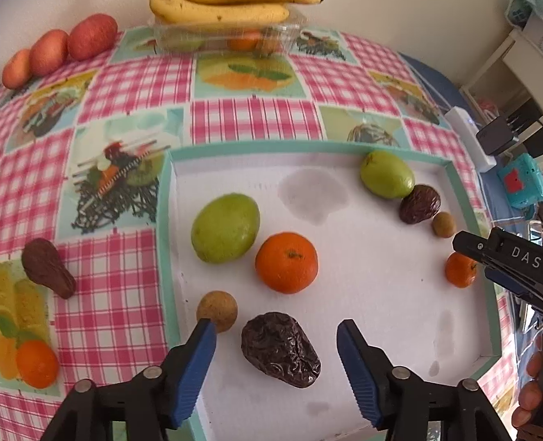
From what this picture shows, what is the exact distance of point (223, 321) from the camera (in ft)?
0.440

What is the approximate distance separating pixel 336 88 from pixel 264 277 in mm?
238

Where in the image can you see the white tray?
(393,337)

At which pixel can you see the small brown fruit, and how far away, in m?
(217,311), 0.134 m

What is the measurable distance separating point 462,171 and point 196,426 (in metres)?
0.402

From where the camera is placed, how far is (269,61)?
26.8 centimetres

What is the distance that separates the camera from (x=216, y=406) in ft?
0.417

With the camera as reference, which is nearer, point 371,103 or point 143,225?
point 143,225

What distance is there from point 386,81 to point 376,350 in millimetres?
383

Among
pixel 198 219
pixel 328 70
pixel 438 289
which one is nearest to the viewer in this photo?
pixel 198 219

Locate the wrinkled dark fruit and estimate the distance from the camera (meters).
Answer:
[280, 349], 0.122 meters

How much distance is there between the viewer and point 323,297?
170 mm

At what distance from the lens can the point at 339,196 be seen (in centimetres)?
20.7

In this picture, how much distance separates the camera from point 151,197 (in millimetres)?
178

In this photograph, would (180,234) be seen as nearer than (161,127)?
Yes

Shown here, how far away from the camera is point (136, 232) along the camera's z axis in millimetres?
165

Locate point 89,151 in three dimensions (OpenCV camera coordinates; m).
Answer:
(-0.165, -0.070, 0.181)

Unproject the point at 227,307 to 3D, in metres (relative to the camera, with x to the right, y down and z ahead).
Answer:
(-0.025, 0.049, 0.136)

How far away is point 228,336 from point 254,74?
26.0 centimetres

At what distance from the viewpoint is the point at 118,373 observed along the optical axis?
0.124 meters
